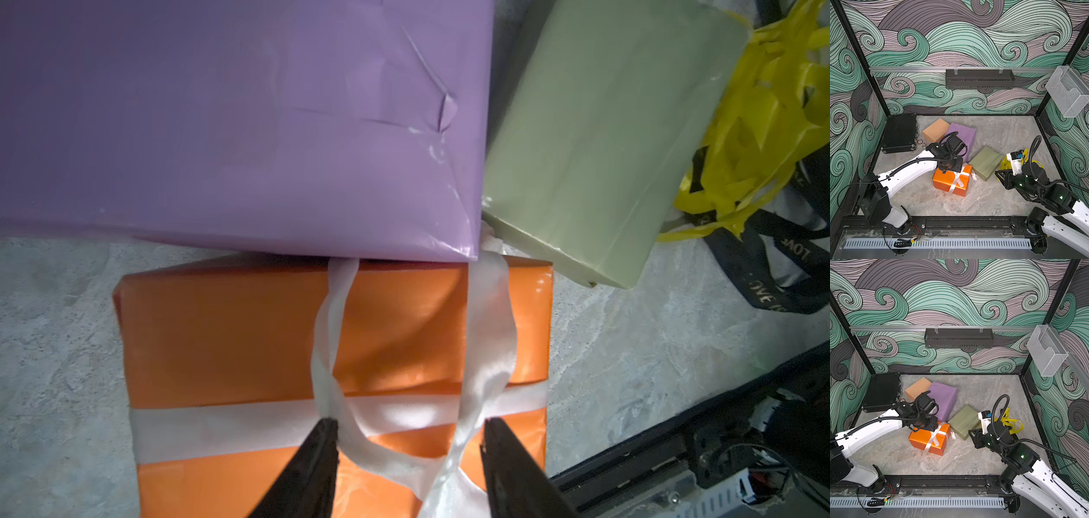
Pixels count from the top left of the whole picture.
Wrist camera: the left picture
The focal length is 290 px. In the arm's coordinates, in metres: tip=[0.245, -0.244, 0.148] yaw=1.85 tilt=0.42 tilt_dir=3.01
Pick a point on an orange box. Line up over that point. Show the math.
Orange box: at (223, 331)
Spot straight below the gripper: (394, 374)
Offset right in the image ~ -0.070 m
Offset up in the image ~ 0.023 m
Image right, in the arm's axes = (cos(yaw), sin(yaw)) = (cos(1.85), sin(1.85)) = (-0.276, 0.961)
Image up, in the arm's axes = (-sin(yaw), cos(yaw)) = (-0.961, -0.276)
Move = offset right * image right + offset up * image up = -0.070 * (-0.276, 0.961) + 0.023 * (-0.961, -0.276) = (-0.003, -0.074) m
Goal = tip + move = (0.245, -0.244) + (-0.003, -0.074) = (0.242, -0.318) m
Distance to move = sqrt((-0.003)**2 + (-0.074)**2) = 0.074 m
Lined up before moving (within 0.02 m)? 0.074 >= 0.02, so no
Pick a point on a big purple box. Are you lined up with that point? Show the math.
Big purple box: at (223, 111)
Spot straight below the gripper: (394, 374)
Offset right in the image ~ -0.054 m
Offset up in the image ~ 0.094 m
Image right, in the arm's axes = (cos(yaw), sin(yaw)) = (cos(1.85), sin(1.85)) = (-0.276, 0.961)
Image up, in the arm's axes = (-sin(yaw), cos(yaw)) = (-0.961, -0.276)
Move = offset right * image right + offset up * image up = -0.054 * (-0.276, 0.961) + 0.094 * (-0.961, -0.276) = (-0.075, -0.078) m
Goal = tip + move = (0.245, -0.244) + (-0.075, -0.078) = (0.170, -0.322) m
Distance to move = sqrt((-0.075)**2 + (-0.078)**2) = 0.108 m
Lined up (within 0.02 m)? 0.108 >= 0.02, so no
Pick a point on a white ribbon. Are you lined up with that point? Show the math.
White ribbon: at (490, 359)
Spot straight below the gripper: (394, 374)
Offset right in the image ~ 0.038 m
Offset up in the image ~ 0.011 m
Image right, in the arm's axes = (cos(yaw), sin(yaw)) = (cos(1.85), sin(1.85)) = (-0.276, 0.961)
Image up, in the arm's axes = (-sin(yaw), cos(yaw)) = (-0.961, -0.276)
Move = offset right * image right + offset up * image up = 0.038 * (-0.276, 0.961) + 0.011 * (-0.961, -0.276) = (-0.021, 0.033) m
Goal = tip + move = (0.245, -0.244) + (-0.021, 0.033) = (0.224, -0.211) m
Distance to move = sqrt((-0.021)**2 + 0.033**2) = 0.039 m
Lined up (within 0.02 m)? 0.039 >= 0.02, so no
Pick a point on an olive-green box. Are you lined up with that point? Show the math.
Olive-green box: at (584, 134)
Spot straight below the gripper: (394, 374)
Offset right in the image ~ 0.129 m
Offset up in the image ~ 0.121 m
Image right, in the arm's axes = (cos(yaw), sin(yaw)) = (cos(1.85), sin(1.85)) = (-0.276, 0.961)
Image up, in the arm's axes = (-sin(yaw), cos(yaw)) = (-0.961, -0.276)
Move = offset right * image right + offset up * image up = 0.129 * (-0.276, 0.961) + 0.121 * (-0.961, -0.276) = (-0.152, 0.091) m
Goal = tip + move = (0.245, -0.244) + (-0.152, 0.091) = (0.093, -0.153) m
Distance to move = sqrt((-0.152)**2 + 0.091**2) = 0.177 m
Lined up (within 0.02 m)? 0.177 >= 0.02, so no
